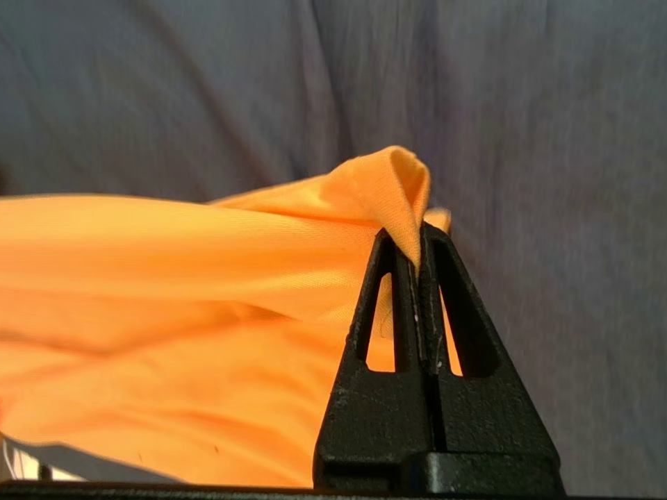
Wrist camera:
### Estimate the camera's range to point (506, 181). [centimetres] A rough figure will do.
I'd say 19 centimetres.

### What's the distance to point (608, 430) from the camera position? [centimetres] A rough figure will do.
That's 17 centimetres.

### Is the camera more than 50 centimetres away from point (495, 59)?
No.

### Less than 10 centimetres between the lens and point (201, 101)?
No.

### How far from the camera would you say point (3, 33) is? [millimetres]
I'd say 364 millimetres.

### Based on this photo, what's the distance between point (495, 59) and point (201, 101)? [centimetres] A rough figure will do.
I'd say 16 centimetres.

